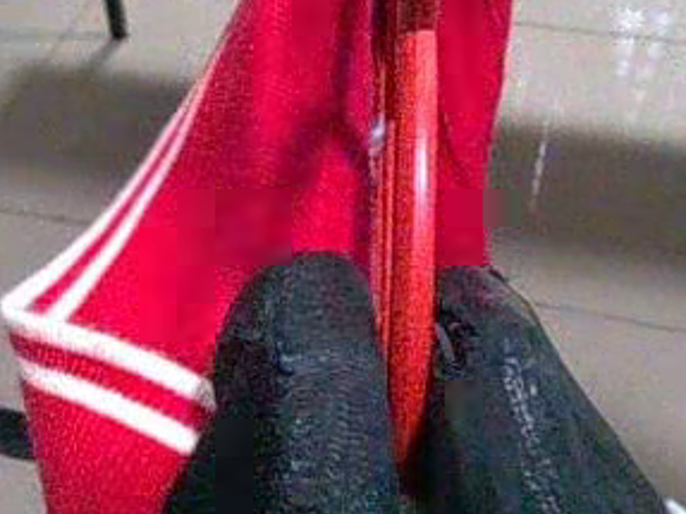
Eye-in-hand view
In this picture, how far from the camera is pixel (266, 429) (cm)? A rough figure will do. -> approx. 7 centimeters
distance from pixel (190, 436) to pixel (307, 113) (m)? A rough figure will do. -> approx. 0.05 meters
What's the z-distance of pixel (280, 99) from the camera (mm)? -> approx. 123 millimeters
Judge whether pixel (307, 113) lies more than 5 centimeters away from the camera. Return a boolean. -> true
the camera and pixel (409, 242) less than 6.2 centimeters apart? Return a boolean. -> false
